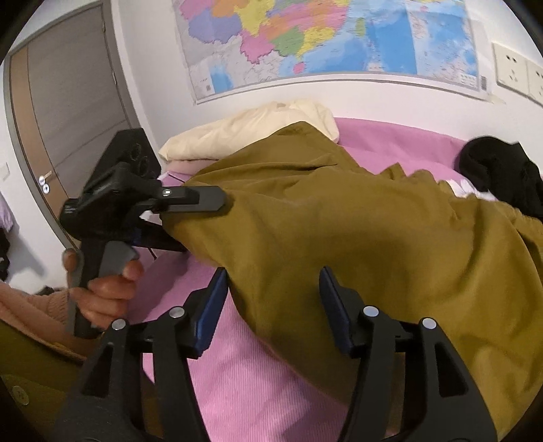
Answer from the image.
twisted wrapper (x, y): No twisted wrapper visible
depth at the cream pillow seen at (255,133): 15 inches
